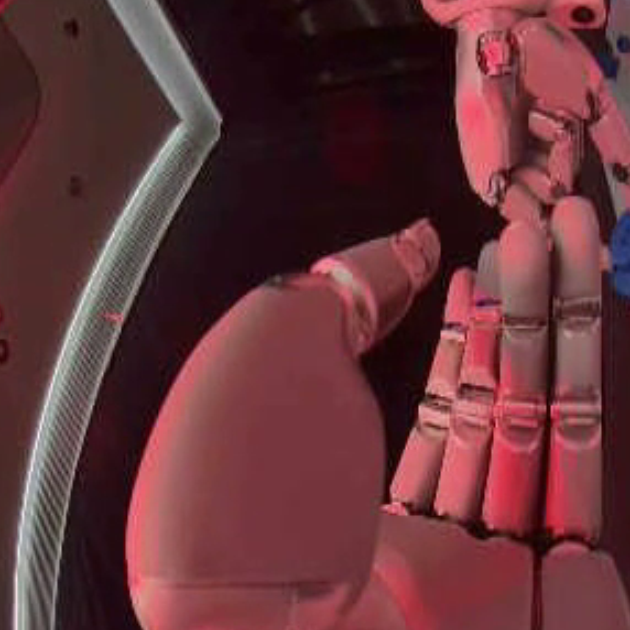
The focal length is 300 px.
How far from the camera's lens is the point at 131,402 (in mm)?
1015

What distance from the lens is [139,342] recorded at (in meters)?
1.121

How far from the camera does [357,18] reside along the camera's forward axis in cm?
108.3

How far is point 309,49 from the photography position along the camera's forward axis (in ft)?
4.162

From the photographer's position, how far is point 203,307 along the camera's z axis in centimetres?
103.1

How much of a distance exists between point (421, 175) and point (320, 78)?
82.6cm

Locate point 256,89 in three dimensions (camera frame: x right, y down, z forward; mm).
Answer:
(-370, -1026, 1531)

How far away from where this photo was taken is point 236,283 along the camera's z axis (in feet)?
3.303

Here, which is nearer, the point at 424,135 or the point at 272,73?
the point at 424,135

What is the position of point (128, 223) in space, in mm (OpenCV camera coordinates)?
(-878, -343, 1246)

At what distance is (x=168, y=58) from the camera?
4.674 feet

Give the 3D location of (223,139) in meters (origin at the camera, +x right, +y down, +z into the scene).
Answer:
(-0.549, -0.802, 1.596)

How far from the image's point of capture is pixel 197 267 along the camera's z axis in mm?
1146

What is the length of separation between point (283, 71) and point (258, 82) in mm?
177

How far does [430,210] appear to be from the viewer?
2.607 ft

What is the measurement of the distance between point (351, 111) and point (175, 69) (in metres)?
1.121

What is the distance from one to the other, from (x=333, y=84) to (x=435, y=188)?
841 mm

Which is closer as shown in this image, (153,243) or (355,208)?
(355,208)

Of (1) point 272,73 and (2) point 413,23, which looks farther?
(1) point 272,73

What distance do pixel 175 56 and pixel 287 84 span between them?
73.5 cm

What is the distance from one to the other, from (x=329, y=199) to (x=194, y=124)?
3.649 ft
